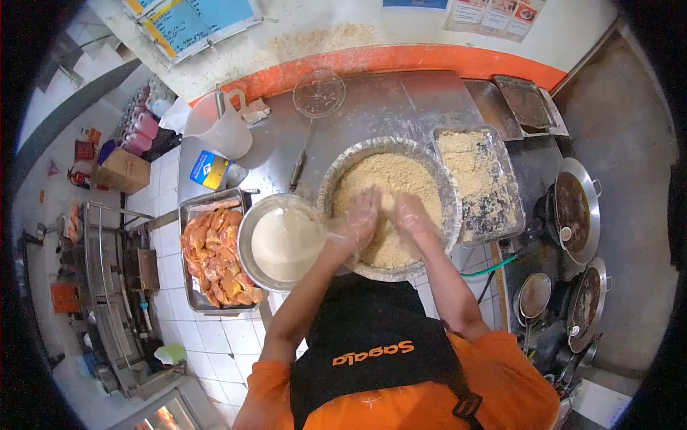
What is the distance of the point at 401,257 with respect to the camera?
0.524 meters

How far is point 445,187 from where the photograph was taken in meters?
0.521

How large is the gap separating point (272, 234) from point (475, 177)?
645 millimetres

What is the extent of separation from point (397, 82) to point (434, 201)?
0.471 metres

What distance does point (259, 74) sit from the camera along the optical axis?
0.562m

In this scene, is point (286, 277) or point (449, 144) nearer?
point (286, 277)

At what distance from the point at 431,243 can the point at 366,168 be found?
267 millimetres

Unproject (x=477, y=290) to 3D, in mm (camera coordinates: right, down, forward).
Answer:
(894, 524, 1273)

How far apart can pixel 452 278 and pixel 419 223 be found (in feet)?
0.423

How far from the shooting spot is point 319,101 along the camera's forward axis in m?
0.665

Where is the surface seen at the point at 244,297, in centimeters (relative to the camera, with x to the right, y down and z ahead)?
(-29.6, 23.3, 54.0)

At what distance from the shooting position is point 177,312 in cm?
138.3

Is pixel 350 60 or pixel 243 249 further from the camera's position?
pixel 350 60

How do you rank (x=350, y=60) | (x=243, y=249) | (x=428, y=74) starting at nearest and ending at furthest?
(x=243, y=249) → (x=350, y=60) → (x=428, y=74)

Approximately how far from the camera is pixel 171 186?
1607 millimetres

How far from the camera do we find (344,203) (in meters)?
0.539

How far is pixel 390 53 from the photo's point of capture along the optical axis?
0.599 metres

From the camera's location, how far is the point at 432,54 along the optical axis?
24.02 inches

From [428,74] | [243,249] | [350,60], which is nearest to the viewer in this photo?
[243,249]

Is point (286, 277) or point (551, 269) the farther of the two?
point (551, 269)

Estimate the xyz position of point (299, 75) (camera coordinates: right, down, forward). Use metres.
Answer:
(-0.168, -0.475, 0.622)

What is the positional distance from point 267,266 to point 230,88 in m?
0.585

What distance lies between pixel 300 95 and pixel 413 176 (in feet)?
1.508
